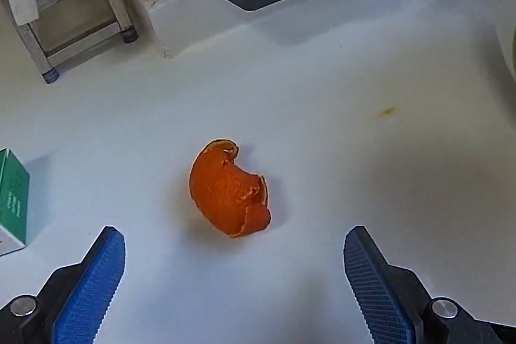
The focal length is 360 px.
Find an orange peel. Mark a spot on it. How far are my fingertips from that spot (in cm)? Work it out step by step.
Where the fingertips would meet: pixel (236, 249), depth ≈ 12.9 cm
Orange peel: pixel (230, 197), depth ≈ 13.8 cm
Forward = object depth - fingertip depth = 13.8 - 12.9 = 0.9 cm
Right of the fingertips ≈ -0.2 cm
Down from the fingertips ≈ -1.8 cm
Straight-line distance = √(forward² + right² + down²) = √(0.9² + (-0.2)² + (-1.8)²) = 2.0 cm
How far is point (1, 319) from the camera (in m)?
0.065
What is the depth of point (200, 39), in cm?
24.4
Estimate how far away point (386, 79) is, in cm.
19.6
